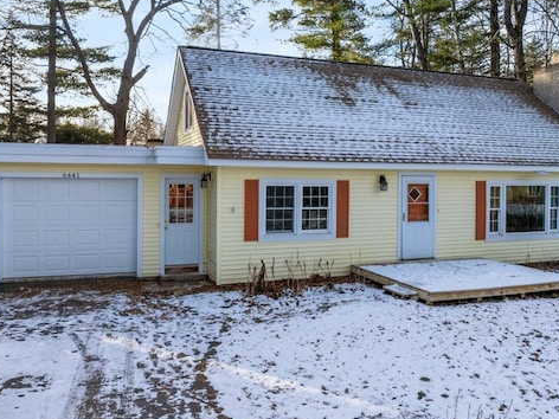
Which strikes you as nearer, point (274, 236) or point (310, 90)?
point (274, 236)

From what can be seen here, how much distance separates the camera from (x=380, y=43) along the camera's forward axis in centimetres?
2167

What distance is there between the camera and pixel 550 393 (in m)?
4.79

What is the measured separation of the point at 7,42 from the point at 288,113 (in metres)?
14.7

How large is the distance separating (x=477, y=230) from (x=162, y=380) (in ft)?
28.3

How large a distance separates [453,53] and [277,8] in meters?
8.40

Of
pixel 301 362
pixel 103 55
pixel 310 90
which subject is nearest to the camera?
pixel 301 362

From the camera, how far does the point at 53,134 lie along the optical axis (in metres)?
19.0

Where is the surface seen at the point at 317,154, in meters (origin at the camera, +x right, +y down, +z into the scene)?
(0.81, -1.15, 9.77)

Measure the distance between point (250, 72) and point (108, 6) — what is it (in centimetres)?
937

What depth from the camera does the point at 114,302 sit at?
8347 millimetres

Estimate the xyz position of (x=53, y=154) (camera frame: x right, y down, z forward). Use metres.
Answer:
(-4.36, -1.08, 9.38)

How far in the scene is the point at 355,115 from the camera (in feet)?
37.1

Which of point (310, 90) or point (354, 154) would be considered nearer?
point (354, 154)

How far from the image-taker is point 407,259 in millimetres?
10785

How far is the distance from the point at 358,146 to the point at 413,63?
14890mm

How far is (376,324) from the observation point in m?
6.86

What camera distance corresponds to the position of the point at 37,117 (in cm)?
2097

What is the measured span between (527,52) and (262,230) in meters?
17.2

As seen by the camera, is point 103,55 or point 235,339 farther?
point 103,55

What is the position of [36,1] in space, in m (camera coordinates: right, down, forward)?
(-8.95, -7.67, 17.64)

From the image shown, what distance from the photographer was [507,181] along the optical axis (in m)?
11.4

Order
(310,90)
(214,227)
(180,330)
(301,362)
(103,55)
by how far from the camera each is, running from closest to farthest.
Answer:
(301,362) < (180,330) < (214,227) < (310,90) < (103,55)
